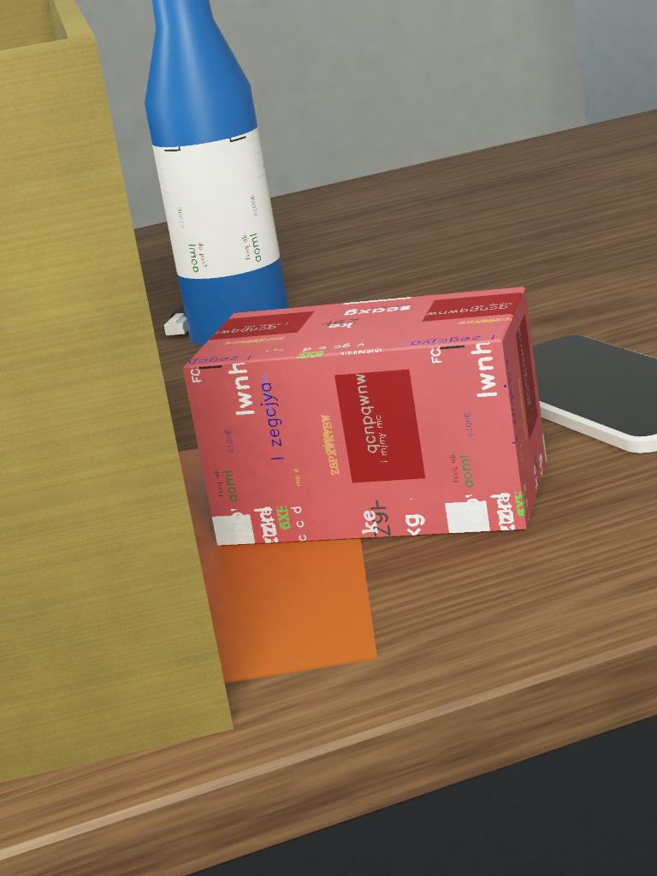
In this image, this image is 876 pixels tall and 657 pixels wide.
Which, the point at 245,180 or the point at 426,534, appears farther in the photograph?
the point at 245,180

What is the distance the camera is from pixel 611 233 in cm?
106.8

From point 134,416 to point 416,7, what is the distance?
11.209 ft

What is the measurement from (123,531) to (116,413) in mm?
38

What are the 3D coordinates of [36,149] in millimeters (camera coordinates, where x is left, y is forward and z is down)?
(82, 479, -81)

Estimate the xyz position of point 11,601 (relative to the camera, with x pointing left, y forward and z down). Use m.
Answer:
(0.097, 0.519, 0.050)

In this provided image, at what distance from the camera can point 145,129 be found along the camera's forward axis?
4196 mm

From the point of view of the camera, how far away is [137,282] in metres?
0.49

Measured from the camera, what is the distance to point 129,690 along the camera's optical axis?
21.05 inches

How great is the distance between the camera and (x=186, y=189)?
3.080 ft

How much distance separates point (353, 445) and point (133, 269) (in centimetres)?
18.4

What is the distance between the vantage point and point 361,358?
2.111 ft

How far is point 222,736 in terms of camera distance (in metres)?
0.54

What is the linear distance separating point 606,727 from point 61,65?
27.3 cm

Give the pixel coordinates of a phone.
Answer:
[599,391]

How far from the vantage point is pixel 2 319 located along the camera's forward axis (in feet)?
1.61

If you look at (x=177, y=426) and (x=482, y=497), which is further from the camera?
(x=177, y=426)

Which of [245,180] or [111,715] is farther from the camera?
[245,180]
